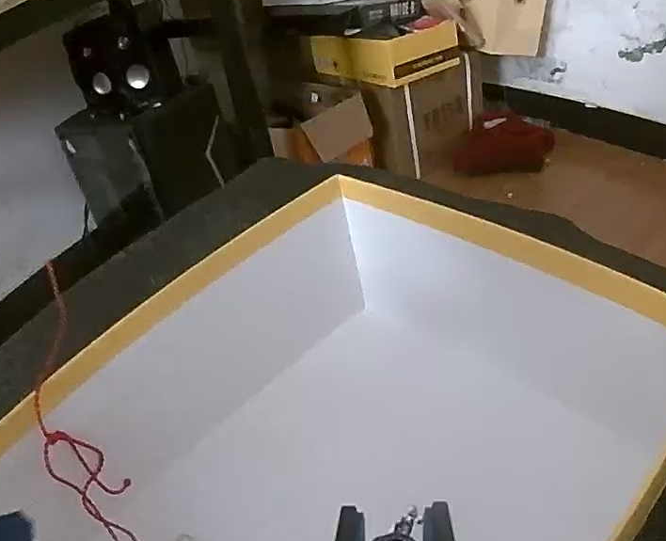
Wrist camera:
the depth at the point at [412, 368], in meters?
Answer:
Roughly 0.358 m from the viewpoint.
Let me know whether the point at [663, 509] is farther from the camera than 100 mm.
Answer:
yes
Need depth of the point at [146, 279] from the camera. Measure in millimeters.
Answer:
Roughly 511 mm from the viewpoint.
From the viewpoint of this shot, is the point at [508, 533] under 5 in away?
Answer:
no
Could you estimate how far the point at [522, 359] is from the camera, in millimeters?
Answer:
Maybe 316 mm.
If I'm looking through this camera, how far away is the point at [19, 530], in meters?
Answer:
Its depth is about 0.195 m.
